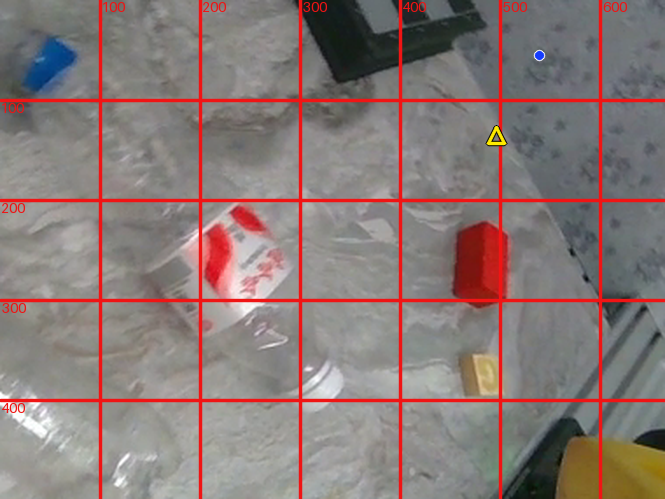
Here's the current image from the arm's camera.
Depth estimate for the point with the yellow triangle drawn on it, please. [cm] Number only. 67.0
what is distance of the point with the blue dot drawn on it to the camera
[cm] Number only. 71.5
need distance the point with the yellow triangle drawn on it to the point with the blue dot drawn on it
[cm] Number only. 11.4
